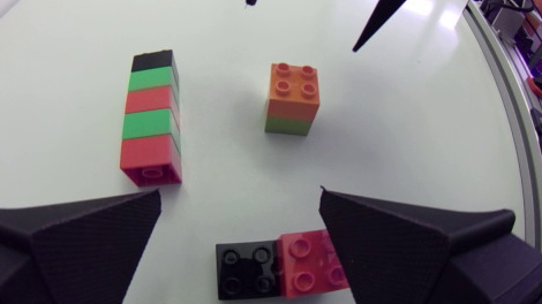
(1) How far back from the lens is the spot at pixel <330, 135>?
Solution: about 19.1 cm
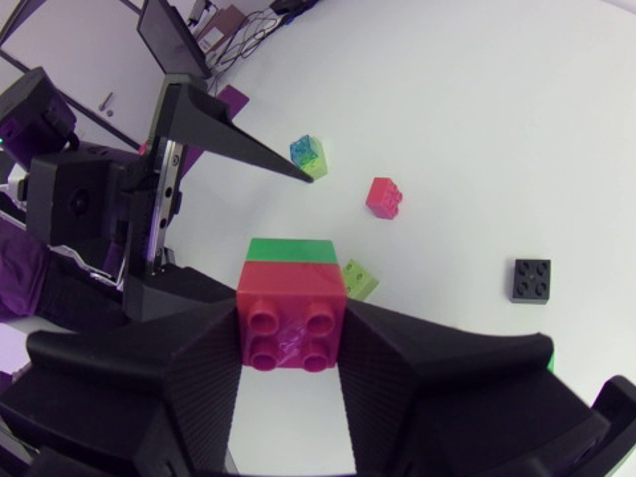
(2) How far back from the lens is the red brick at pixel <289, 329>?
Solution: about 9.2 cm
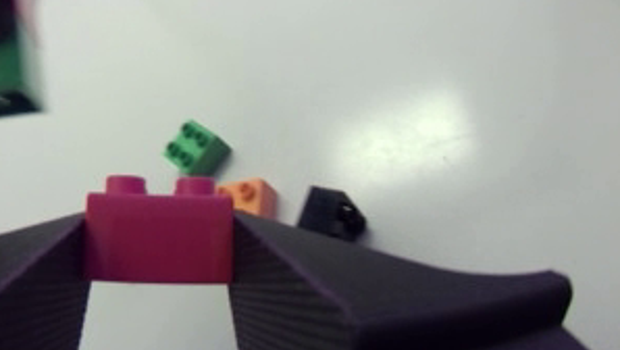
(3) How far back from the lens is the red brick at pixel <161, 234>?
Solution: about 9.6 cm
